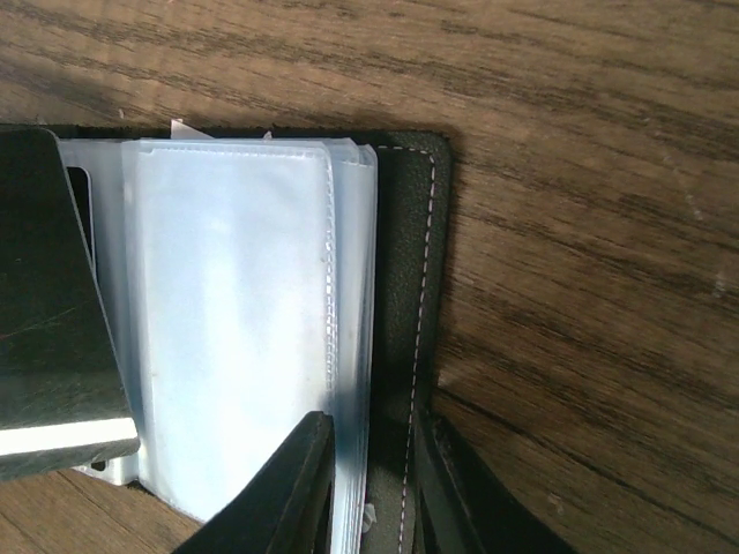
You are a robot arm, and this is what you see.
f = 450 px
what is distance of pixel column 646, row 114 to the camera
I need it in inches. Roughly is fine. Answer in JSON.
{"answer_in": 3}
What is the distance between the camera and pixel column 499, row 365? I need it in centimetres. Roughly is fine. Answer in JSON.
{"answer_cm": 9}
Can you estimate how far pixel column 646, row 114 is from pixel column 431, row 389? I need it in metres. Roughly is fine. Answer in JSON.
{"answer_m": 0.06}
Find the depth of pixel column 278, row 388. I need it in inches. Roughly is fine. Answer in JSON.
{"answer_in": 4}
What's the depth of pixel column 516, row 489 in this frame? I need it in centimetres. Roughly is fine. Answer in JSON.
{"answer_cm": 9}
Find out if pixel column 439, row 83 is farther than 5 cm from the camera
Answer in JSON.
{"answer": true}
